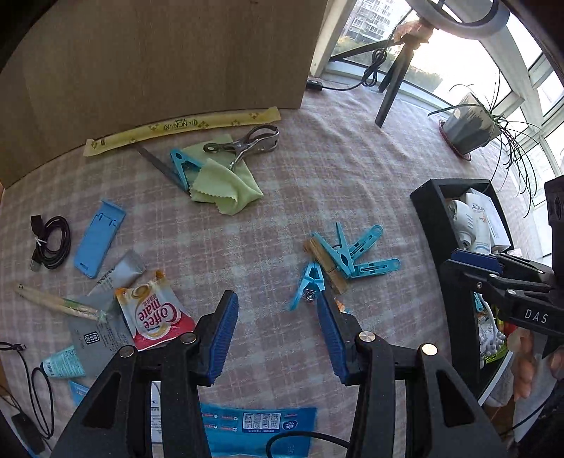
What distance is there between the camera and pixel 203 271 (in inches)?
7.68

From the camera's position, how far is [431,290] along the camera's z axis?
9.04 inches

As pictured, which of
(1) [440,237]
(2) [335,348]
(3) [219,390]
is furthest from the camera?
(1) [440,237]

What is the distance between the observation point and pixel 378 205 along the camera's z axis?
25.2 centimetres

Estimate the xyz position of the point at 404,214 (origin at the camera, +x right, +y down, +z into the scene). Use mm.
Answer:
(173, -32, 257)

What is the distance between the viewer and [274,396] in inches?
6.58

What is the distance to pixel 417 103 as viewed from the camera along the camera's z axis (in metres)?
0.392

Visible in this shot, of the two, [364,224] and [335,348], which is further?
[364,224]

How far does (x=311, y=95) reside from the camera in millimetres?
302

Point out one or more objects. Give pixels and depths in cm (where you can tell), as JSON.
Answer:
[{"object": "black cable", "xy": [49, 243]}, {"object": "Coffee mate sachet", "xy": [152, 314], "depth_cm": 16.4}, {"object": "blue phone stand", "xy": [99, 243], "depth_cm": 17.4}, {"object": "blue packet", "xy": [257, 426]}, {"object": "green cloth", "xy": [222, 183], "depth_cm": 20.7}, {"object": "yellow strip", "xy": [183, 127], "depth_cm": 23.5}]

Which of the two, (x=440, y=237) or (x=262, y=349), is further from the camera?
(x=440, y=237)

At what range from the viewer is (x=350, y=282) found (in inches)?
8.48

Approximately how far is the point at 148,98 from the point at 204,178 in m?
0.141

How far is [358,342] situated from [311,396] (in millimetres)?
154

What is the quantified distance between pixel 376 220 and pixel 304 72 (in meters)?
0.219

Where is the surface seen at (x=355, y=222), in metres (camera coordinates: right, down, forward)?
(0.090, -0.017, 0.238)

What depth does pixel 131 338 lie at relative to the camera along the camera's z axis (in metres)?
0.155

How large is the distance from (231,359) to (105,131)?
301mm
